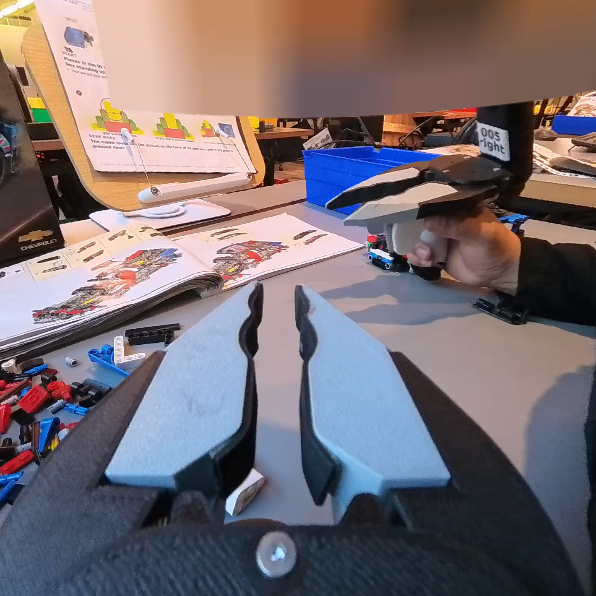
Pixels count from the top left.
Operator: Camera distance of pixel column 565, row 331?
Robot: 0.339 meters
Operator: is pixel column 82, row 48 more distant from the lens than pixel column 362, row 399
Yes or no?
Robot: yes
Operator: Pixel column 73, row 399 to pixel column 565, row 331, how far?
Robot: 0.433 meters
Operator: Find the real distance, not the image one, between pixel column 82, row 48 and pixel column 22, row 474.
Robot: 0.526 meters
